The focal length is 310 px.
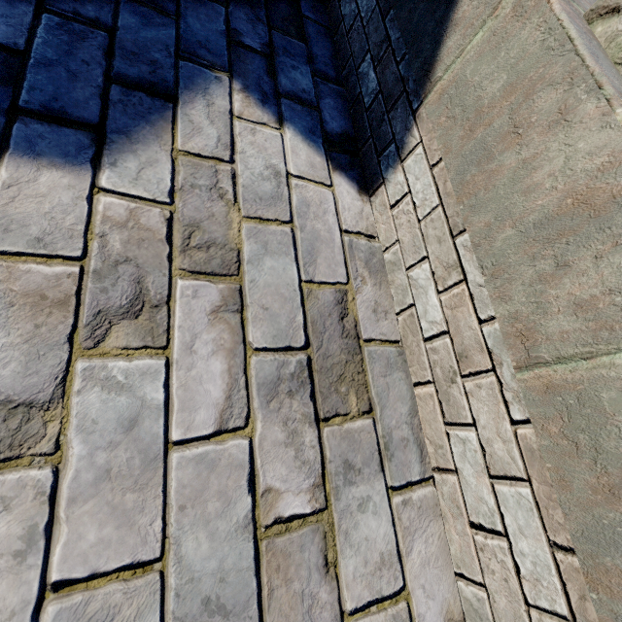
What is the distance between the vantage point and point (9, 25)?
4.27 ft

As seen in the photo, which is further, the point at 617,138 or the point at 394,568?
the point at 394,568

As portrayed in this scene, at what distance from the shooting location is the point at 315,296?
4.94 ft

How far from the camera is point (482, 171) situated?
4.09 ft

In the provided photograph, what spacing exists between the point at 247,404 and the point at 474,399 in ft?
2.96

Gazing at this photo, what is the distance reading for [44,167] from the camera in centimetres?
116

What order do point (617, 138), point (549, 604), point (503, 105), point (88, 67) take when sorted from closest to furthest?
point (617, 138) → point (549, 604) → point (503, 105) → point (88, 67)

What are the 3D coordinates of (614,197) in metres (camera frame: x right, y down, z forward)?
(0.86, -0.32, 0.88)

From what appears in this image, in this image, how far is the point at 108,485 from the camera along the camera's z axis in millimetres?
922

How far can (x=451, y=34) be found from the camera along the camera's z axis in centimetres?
141

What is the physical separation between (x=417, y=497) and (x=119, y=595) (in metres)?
1.11

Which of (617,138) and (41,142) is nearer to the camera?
(617,138)

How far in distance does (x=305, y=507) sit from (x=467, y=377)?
82 cm

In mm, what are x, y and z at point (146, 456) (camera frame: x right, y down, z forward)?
(-521, 460, 984)

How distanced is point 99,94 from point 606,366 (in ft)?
7.06

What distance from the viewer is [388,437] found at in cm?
137

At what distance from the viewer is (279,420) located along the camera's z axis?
1207 mm

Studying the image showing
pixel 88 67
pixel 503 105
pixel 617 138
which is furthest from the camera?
pixel 88 67

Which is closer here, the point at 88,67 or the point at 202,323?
the point at 202,323

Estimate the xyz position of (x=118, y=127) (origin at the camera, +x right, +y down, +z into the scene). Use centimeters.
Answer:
(-84, -79, 135)

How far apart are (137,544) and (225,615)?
34cm

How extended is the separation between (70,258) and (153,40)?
1.30m

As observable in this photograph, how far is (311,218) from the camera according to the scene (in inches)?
65.1
